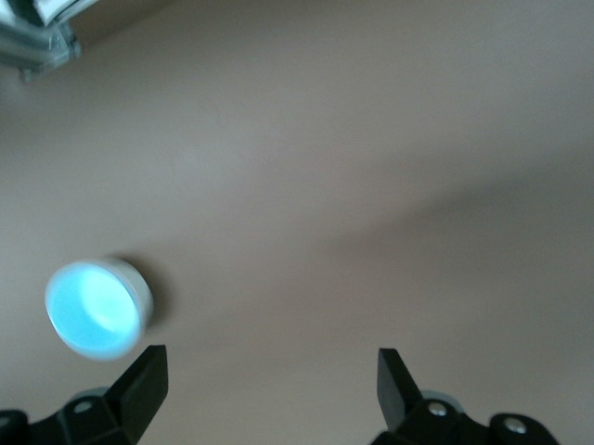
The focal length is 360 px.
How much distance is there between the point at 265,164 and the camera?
0.451 metres

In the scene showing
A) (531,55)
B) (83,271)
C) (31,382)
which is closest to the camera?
(531,55)

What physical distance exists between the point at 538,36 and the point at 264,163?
33.8 cm

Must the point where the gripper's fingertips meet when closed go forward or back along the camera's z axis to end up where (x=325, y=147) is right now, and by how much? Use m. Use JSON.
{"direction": "forward", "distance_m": 0.275}

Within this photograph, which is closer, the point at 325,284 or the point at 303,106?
the point at 303,106

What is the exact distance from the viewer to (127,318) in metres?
0.491

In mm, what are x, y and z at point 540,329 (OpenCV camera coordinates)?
(311, 136, 458)

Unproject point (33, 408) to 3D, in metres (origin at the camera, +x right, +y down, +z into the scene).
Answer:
(-0.424, 0.295, 0.570)

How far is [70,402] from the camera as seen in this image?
0.105 metres

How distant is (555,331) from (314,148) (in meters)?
0.387

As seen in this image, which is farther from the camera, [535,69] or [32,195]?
[32,195]

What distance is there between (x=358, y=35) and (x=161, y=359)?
0.398m

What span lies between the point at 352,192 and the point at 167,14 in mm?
309

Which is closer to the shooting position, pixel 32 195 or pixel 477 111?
pixel 477 111

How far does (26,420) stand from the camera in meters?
0.105

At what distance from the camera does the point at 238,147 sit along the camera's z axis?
0.451 meters

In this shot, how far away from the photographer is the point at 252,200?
1.519 feet

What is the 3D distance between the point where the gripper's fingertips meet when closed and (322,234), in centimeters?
30.5

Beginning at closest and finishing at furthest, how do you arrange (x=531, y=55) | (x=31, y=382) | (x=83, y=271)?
(x=531, y=55)
(x=83, y=271)
(x=31, y=382)

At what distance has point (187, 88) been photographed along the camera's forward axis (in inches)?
17.40

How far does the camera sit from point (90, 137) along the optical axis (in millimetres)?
468

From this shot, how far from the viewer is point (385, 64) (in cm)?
41.2

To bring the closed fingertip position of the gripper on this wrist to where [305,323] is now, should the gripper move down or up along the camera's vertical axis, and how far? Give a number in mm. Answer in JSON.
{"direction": "down", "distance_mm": 76}

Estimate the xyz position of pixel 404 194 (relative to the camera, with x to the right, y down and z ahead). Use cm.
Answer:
(12.8, -3.6, 43.9)

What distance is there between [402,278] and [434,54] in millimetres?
270

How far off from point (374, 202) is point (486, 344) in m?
0.243

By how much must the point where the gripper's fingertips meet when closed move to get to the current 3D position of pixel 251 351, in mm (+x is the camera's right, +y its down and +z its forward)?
(-57, 122, 346)
